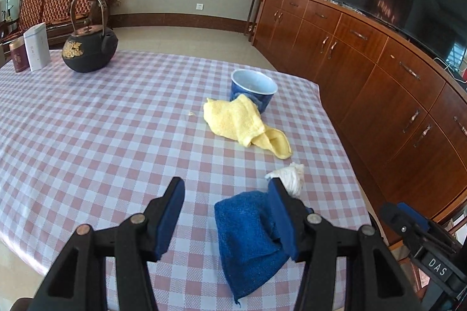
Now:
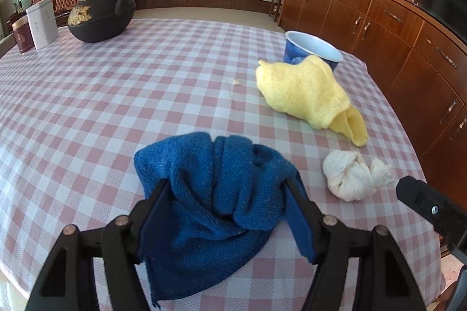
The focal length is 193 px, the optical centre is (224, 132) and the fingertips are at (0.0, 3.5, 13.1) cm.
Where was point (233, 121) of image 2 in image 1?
[185, 143]
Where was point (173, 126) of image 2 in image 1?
[145, 146]
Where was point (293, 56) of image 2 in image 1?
[235, 91]
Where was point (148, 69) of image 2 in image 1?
[129, 102]
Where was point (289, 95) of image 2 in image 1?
[223, 124]
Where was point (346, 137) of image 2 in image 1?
[272, 152]
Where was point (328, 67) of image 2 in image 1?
[250, 104]
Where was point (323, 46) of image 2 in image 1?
[263, 81]
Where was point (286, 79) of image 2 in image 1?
[221, 113]
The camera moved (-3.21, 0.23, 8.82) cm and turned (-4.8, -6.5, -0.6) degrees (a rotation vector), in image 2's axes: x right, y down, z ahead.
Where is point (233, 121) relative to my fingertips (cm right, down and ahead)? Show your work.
In image 1: (185, 143)
Lens distortion: small
With the camera's turn undone = (185, 143) rotated by (4.8, 6.5, 0.6) degrees = (207, 126)
Shift in x = 207 - 233 = -26 px
Pixels from centre = 207 - 224 = -17 px
Depth = (focal length × move right - pixels from centre × move ahead) / shift = (193 × (-3.21) - (-17) × 8.82) / (-26) = (-619.53 - (-149.94)) / (-26) = -469.59 / (-26) = 18.1 cm
Right of the camera = (x - centre x) × depth / focal length = (233 - 224) × 18.1 / 193 = 0.8 cm
Down from the camera = (y - centre y) × depth / focal length = (121 - 132) × 18.1 / 193 = -1.0 cm
From the fingertips = (right, down, depth) - fingertips = (0.8, -1.0, 18.1) - (0.0, 3.5, 13.1) = (0.8, -4.5, 5.0) cm
Between the fingers? no
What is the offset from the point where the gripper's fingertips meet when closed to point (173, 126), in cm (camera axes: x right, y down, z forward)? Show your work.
In image 1: (145, 146)
Lens distortion: small
With the camera's turn undone = (145, 146) rotated by (4.8, 6.5, 0.6) degrees = (170, 129)
Shift in x = 170 - 173 = -3 px, too small to triangulate
Estimated depth ≈ 17.0 cm
Right of the camera = (x - centre x) × depth / focal length = (173 - 224) × 17.0 / 193 = -4.5 cm
Down from the camera = (y - centre y) × depth / focal length = (126 - 132) × 17.0 / 193 = -0.5 cm
From the fingertips = (right, down, depth) - fingertips = (-4.5, -0.5, 17.0) - (0.0, 3.5, 13.1) = (-4.5, -4.0, 3.9) cm
Between the fingers? no
